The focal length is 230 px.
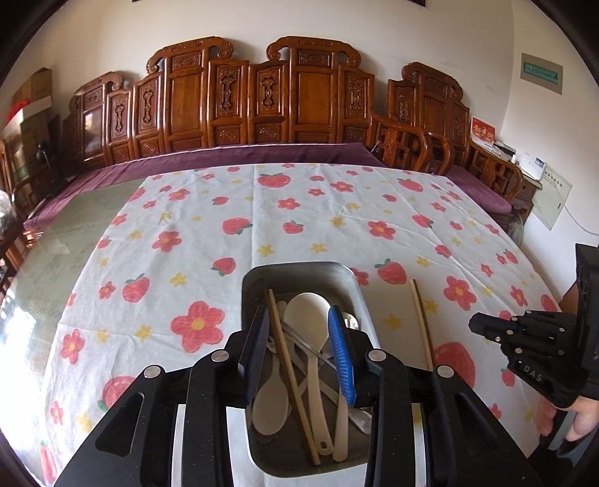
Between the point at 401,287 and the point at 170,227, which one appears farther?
the point at 170,227

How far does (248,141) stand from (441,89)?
1305 millimetres

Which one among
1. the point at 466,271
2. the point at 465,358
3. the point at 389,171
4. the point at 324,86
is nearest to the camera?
the point at 465,358

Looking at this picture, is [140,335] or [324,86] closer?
[140,335]

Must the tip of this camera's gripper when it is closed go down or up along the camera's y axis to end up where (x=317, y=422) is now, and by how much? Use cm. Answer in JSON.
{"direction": "down", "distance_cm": 11.2}

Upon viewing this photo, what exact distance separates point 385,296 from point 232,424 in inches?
9.63

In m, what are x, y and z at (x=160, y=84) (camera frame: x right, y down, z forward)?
(-0.777, -0.954, 0.843)

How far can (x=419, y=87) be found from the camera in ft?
3.300

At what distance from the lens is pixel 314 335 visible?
0.231 m

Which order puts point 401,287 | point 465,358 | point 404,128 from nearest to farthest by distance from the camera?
point 465,358 < point 401,287 < point 404,128

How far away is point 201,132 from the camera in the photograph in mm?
1042

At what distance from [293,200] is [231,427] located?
1.336 ft

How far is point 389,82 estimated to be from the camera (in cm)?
100.6

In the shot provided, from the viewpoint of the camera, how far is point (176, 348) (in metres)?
0.221

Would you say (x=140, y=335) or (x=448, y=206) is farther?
(x=448, y=206)

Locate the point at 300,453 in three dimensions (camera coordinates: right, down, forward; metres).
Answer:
(0.001, 0.181, 0.152)

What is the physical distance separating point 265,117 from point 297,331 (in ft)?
3.828

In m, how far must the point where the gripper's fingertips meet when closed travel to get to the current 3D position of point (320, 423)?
0.119

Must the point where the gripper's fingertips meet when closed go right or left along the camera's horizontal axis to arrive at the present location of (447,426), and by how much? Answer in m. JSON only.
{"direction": "right", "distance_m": 0.044}

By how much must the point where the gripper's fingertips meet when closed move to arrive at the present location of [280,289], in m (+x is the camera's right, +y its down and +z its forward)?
(-0.021, 0.006, 0.140)

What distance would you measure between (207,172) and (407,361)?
60.9 cm

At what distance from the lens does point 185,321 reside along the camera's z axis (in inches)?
9.79

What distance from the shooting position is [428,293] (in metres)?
0.301

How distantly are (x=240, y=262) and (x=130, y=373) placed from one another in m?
0.219

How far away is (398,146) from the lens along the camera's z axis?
2.889 ft

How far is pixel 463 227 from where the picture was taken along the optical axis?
447 mm

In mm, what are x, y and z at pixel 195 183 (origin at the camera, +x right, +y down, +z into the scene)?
(-257, -176, 511)
